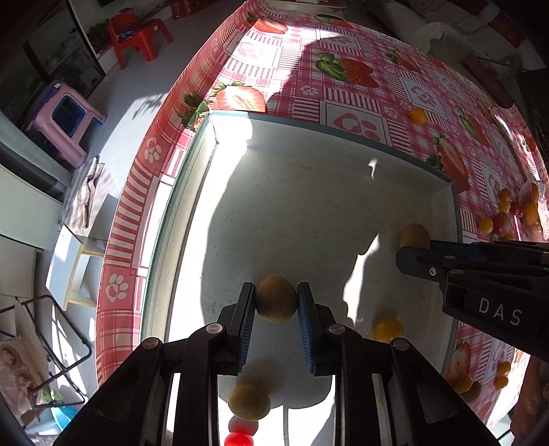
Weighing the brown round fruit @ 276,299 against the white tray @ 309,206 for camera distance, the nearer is the brown round fruit.
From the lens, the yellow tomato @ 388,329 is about 4.6 in away.
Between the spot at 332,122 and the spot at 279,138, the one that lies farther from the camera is the spot at 332,122.
